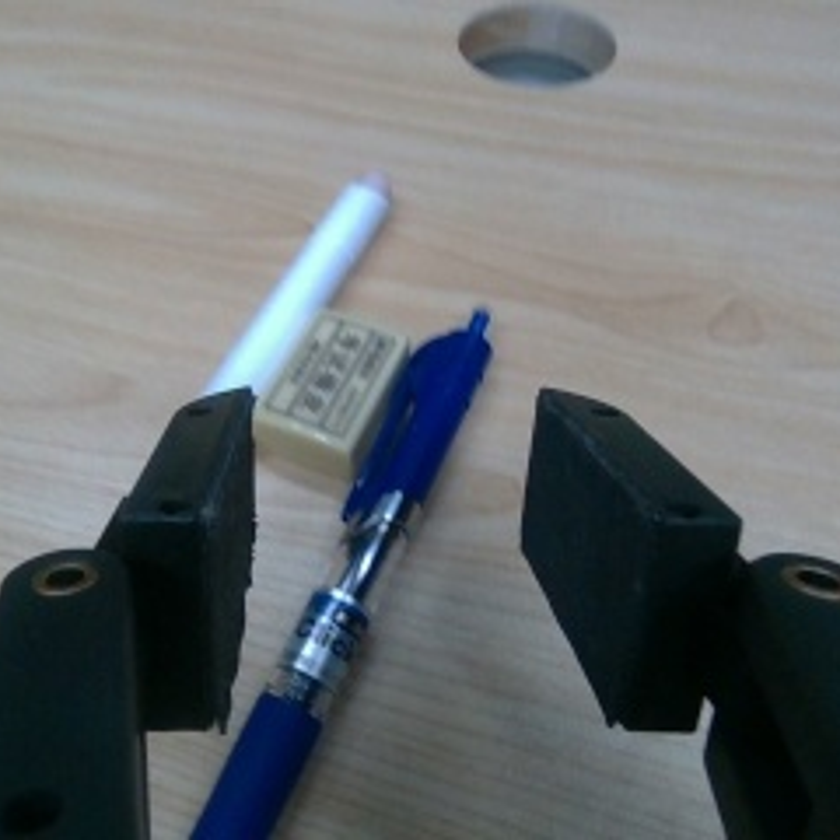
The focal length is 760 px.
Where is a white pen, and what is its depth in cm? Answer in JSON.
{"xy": [351, 222], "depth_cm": 18.6}
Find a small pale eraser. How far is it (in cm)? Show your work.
Position in the image: (320, 411)
Edges: (297, 463), (359, 319)
Span in pixels = sqrt((359 - 297)^2 + (463 - 319)^2) = 157 px
Actual span ≈ 3.4 cm
Distance from the camera = focal length * actual span / span in pixels = 760 * 3.4 / 157 = 16.5 cm
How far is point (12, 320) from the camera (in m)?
0.188
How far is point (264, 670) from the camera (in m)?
0.136
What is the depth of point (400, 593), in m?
0.143
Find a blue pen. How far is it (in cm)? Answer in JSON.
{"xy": [428, 400], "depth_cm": 15.6}
